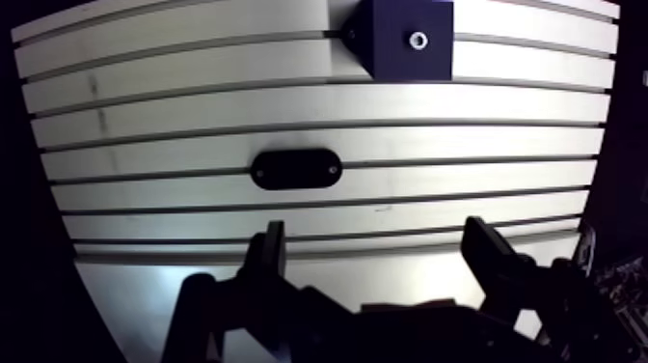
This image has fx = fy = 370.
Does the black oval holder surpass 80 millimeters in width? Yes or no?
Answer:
No
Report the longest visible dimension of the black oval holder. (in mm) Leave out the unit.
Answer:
106
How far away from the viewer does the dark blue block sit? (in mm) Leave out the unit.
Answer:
302
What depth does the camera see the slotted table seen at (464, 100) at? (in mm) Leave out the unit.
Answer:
390
